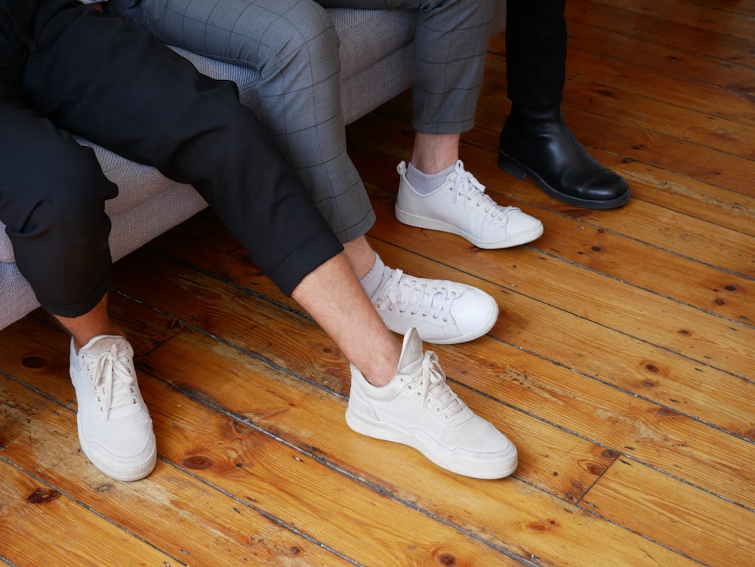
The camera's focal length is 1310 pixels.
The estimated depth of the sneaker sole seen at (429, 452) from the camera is 1.89m.
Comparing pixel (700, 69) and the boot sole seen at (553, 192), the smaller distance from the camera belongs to the boot sole seen at (553, 192).
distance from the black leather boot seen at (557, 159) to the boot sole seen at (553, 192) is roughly 0.06m
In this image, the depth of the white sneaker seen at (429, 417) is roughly 1.87m.
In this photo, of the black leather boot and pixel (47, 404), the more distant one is the black leather boot.
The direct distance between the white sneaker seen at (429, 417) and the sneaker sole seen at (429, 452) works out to 0.05m.
